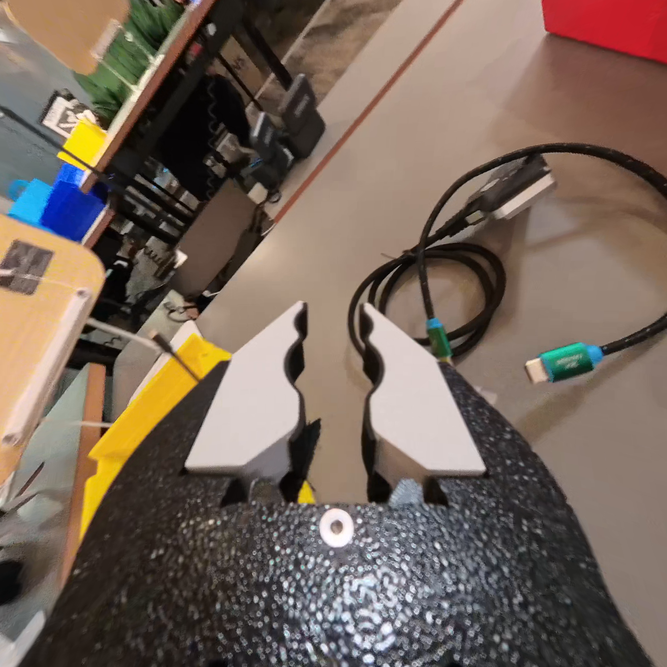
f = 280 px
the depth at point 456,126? I'd say 33.2 cm.
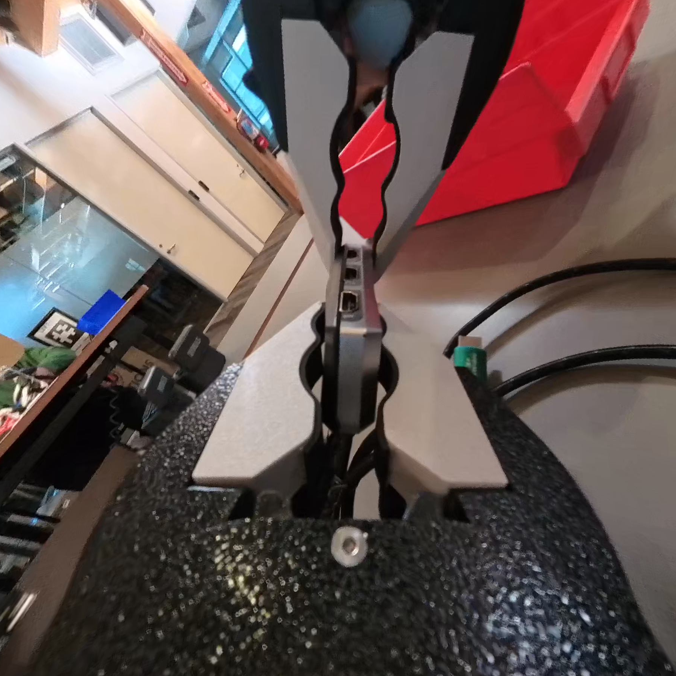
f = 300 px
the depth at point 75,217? I'd say 327.9 cm.
